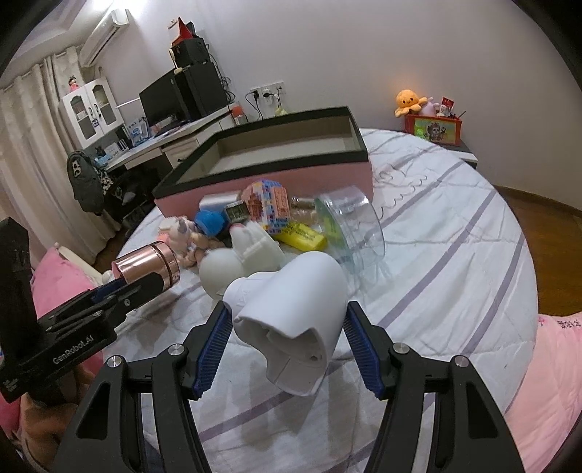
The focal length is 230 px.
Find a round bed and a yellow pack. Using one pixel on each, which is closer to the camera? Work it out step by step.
Round bed: at (454, 237), depth: about 15.9 cm
Yellow pack: at (301, 237), depth: about 19.8 cm
Comparison: 15.9 < 19.8
Closer to the camera: round bed
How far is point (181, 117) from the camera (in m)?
1.375
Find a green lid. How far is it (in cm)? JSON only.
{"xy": [353, 226], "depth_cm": 14.5}
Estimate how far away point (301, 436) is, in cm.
9.4
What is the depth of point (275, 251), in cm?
16.0
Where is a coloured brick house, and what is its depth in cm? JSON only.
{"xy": [265, 203], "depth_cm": 18.7}
